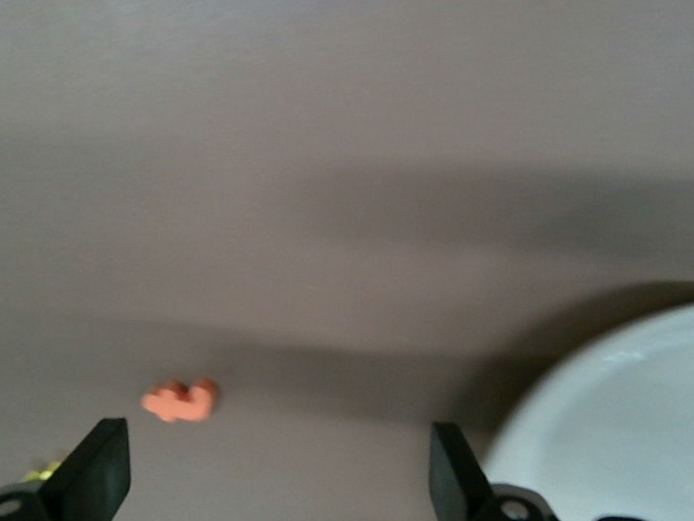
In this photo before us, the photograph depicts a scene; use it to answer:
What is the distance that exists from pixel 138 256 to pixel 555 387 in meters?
0.176

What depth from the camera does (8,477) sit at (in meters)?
0.260

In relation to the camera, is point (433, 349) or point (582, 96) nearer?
point (582, 96)

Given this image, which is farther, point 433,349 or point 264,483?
point 264,483

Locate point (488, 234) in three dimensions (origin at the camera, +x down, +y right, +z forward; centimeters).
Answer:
(-1.0, 5.5, 21.1)

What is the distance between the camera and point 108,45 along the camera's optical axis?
0.642 ft

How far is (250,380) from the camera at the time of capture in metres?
0.236

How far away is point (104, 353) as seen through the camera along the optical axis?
0.236 metres

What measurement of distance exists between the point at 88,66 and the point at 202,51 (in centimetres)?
4.7

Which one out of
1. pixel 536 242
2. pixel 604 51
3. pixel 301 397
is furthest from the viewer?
pixel 301 397

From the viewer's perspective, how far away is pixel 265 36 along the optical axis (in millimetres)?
192

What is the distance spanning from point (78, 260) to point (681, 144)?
0.244 metres

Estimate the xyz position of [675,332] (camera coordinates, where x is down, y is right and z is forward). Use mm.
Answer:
(28, 128, 212)

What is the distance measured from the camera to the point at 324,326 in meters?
0.226

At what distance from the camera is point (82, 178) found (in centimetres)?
21.2

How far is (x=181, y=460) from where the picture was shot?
251 millimetres

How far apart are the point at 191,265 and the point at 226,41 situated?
91mm

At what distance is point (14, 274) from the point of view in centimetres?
22.6

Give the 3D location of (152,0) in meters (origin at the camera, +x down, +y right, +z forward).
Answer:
(-0.097, -0.073, 0.190)

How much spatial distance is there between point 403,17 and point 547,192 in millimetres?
85

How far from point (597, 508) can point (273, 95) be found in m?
0.225

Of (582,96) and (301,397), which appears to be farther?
(301,397)

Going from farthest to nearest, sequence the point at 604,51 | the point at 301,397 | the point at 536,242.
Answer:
the point at 301,397
the point at 536,242
the point at 604,51
